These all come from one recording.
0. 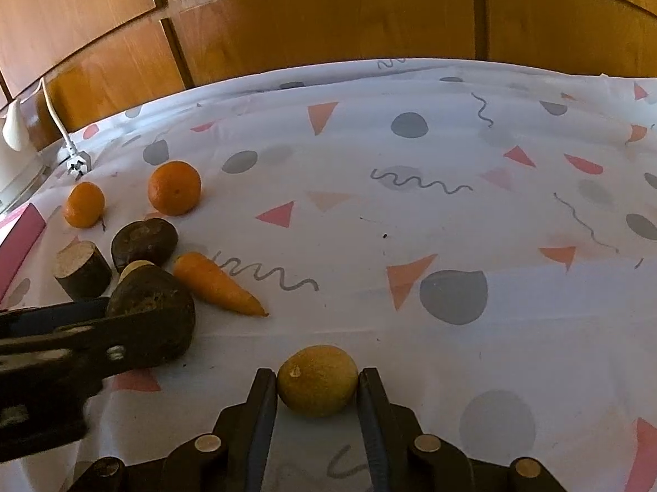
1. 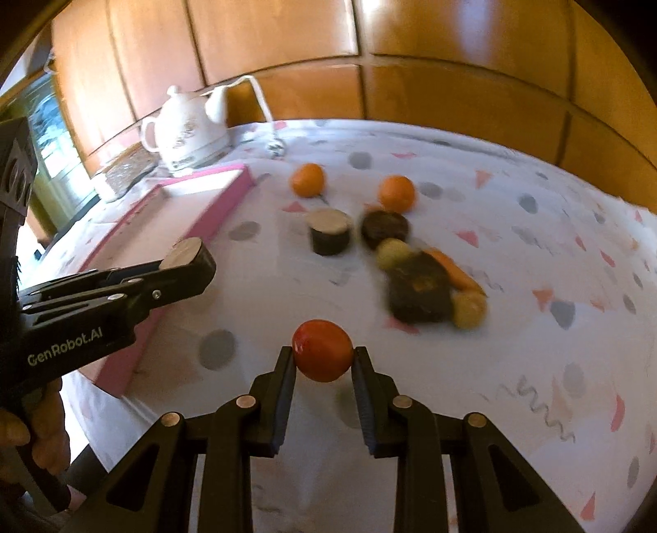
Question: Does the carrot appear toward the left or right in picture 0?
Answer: left

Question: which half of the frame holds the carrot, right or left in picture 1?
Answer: right

